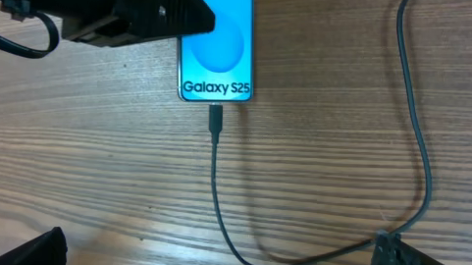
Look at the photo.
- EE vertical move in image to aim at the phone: Up.
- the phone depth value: 278 mm.
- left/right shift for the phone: Left: 5 mm.
